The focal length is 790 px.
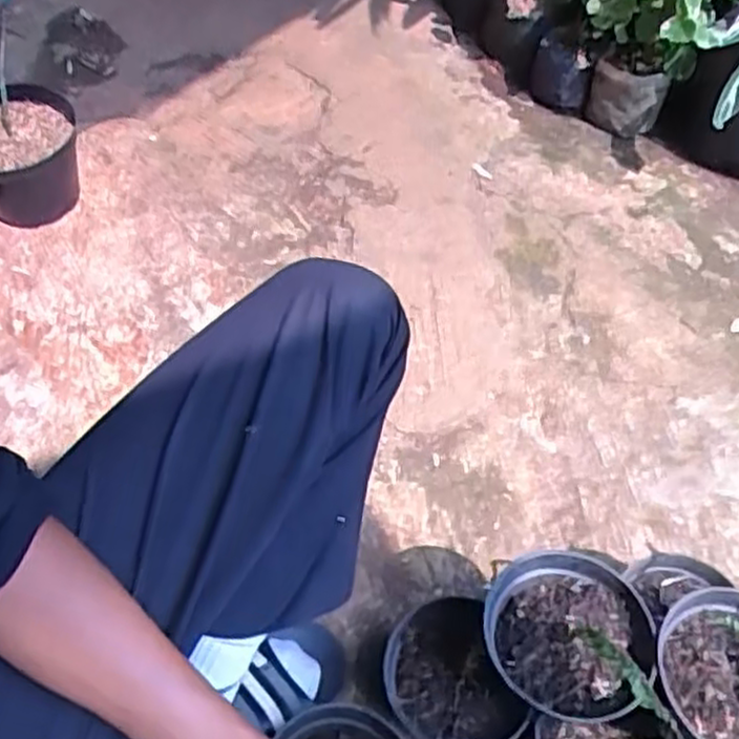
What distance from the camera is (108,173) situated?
1.169 meters

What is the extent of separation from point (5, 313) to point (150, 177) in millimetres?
302

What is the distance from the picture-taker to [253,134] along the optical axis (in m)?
1.223

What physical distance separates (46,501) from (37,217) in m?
0.681

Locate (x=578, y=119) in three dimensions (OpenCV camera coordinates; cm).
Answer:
(34.7, -41.6, 130.5)

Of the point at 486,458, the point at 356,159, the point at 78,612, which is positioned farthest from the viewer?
the point at 356,159

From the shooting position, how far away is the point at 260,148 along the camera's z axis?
1.212 m

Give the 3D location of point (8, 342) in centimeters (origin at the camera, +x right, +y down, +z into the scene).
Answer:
(-44.9, -3.4, 97.5)

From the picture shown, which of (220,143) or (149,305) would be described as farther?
(220,143)

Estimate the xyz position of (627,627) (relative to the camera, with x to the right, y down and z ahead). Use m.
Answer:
(0.210, 0.209, 0.666)

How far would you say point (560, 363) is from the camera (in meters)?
1.031

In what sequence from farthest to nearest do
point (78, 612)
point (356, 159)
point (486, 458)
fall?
1. point (356, 159)
2. point (486, 458)
3. point (78, 612)

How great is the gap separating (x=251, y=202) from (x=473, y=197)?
0.341 metres

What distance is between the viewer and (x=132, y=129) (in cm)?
120.1

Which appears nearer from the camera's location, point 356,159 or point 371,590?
point 371,590

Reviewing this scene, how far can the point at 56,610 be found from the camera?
476 mm

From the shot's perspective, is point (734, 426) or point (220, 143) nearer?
point (734, 426)

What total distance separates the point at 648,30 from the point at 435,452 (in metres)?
0.706

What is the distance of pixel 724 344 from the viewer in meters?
1.052

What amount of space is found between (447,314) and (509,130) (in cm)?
40.8

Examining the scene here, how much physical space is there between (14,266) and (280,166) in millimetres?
408

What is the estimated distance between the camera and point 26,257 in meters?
1.051

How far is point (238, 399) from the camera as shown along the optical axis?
540 mm
